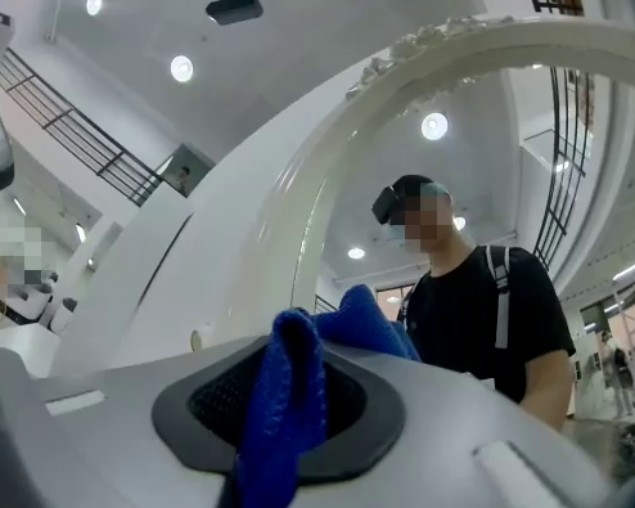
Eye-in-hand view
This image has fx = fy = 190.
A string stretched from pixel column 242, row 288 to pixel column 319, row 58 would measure 4105 mm.
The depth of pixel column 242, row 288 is 148 mm.
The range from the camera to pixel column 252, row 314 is 134 mm.
